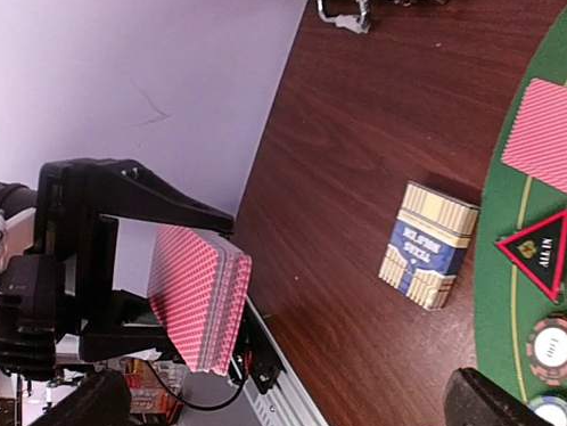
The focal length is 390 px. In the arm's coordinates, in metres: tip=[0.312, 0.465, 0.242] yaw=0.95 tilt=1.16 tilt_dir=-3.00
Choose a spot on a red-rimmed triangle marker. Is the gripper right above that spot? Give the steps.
Red-rimmed triangle marker: at (537, 247)
Where the gripper would land: (558, 324)
Offset right in the image ≈ -0.011 m
Offset up in the image ≈ 0.053 m
Image right, in the arm's axes = (cos(yaw), sin(yaw)) = (cos(0.95), sin(0.95)) = (0.582, 0.813)
Image up, in the arm's axes = (-sin(yaw), cos(yaw)) = (-0.813, 0.582)
Move = offset right × image right + offset up × image up = -0.011 × (0.582, 0.813) + 0.053 × (-0.813, 0.582) = (-0.049, 0.022) m
Target = tip + move = (0.312, 0.465) + (-0.049, 0.022) = (0.263, 0.487) m
Distance to move = √((-0.049)² + 0.022²) = 0.054 m
Lined up (within 0.02 m)? 0.054 ≥ 0.02, so no
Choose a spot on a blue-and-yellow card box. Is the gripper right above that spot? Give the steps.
Blue-and-yellow card box: at (436, 223)
Where the gripper would land: (558, 324)
Offset right in the image ≈ -0.089 m
Offset up in the image ≈ 0.087 m
Image right, in the arm's axes = (cos(yaw), sin(yaw)) = (cos(0.95), sin(0.95)) = (0.582, 0.813)
Image up, in the arm's axes = (-sin(yaw), cos(yaw)) = (-0.813, 0.582)
Move = offset right × image right + offset up × image up = -0.089 × (0.582, 0.813) + 0.087 × (-0.813, 0.582) = (-0.123, -0.022) m
Target = tip + move = (0.312, 0.465) + (-0.123, -0.022) = (0.189, 0.443) m
Distance to move = √((-0.123)² + (-0.022)²) = 0.125 m
Lined up (within 0.02 m)? 0.125 ≥ 0.02, so no
